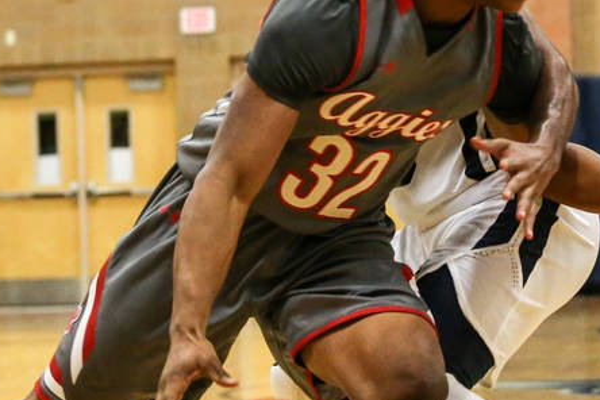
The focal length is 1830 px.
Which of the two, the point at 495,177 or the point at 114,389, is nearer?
the point at 114,389

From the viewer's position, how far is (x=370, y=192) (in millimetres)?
3390

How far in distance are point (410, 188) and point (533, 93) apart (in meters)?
0.56

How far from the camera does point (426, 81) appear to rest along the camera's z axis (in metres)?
3.27

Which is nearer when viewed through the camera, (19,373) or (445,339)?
(445,339)

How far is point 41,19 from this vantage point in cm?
1764

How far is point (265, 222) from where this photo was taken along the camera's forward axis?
3.39 meters

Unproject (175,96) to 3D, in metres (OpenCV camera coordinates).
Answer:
(-1.19, -0.98, 17.51)

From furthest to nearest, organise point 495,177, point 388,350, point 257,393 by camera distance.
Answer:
point 257,393 > point 495,177 > point 388,350

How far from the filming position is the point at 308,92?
3.15 m

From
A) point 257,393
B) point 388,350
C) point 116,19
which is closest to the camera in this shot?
point 388,350

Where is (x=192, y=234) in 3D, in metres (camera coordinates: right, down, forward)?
(-0.18, 0.06, 3.08)

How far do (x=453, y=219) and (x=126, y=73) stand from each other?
14008 mm

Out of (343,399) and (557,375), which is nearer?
(343,399)

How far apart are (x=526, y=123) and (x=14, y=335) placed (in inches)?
419

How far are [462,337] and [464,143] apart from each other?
19.0 inches

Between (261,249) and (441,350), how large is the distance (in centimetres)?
38

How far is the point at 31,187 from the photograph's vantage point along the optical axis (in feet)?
58.5

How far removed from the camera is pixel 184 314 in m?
3.01

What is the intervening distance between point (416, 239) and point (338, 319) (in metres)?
0.78

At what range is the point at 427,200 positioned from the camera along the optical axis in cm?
394

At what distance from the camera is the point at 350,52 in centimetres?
315

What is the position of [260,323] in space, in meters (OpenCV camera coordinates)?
(-0.08, 0.24, 3.51)
